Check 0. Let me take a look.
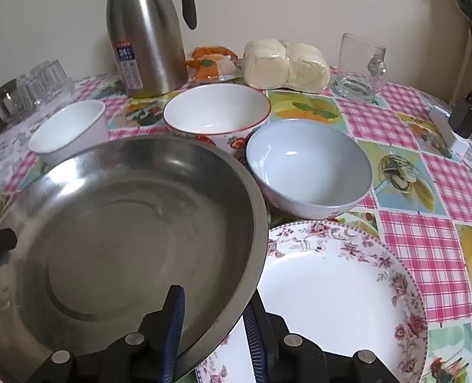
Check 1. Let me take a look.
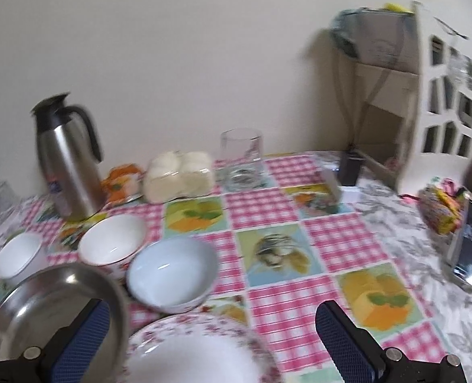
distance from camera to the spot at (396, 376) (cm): 4.8
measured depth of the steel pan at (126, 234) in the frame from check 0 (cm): 17.8
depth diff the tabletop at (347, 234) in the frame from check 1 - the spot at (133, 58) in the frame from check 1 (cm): -12.3
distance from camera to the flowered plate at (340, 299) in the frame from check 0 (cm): 17.0
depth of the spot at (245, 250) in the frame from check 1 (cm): 37.3
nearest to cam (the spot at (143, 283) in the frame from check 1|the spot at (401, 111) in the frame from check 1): spot at (143, 283) in the frame from check 1
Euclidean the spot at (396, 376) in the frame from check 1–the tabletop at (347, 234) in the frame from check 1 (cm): 37.6
